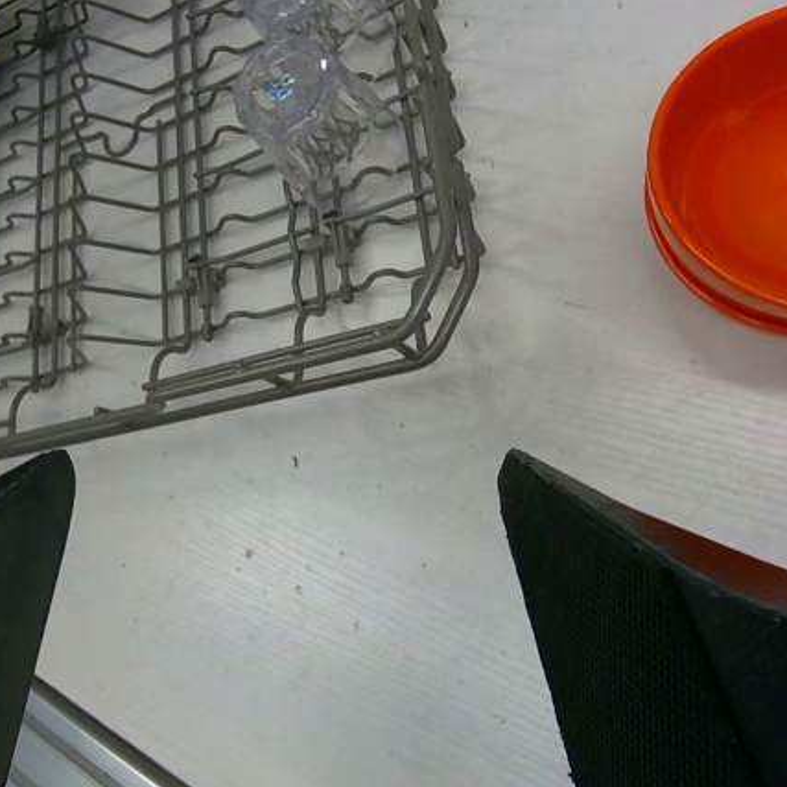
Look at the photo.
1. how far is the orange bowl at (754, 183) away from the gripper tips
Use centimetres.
About 21.0 centimeters
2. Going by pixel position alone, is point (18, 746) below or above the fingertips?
Below
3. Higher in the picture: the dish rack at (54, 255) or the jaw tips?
The dish rack at (54, 255)
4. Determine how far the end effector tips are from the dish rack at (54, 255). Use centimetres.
About 35.9 centimeters
